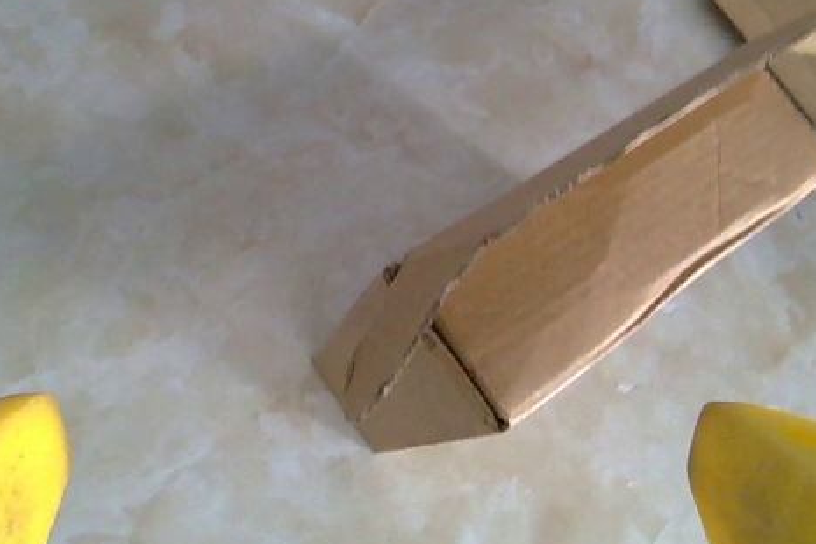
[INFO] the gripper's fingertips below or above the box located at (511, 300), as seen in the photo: below
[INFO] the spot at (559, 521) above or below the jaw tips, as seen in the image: below
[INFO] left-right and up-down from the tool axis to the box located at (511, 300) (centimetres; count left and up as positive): (-3.6, -3.8)
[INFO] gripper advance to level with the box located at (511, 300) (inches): 3.3
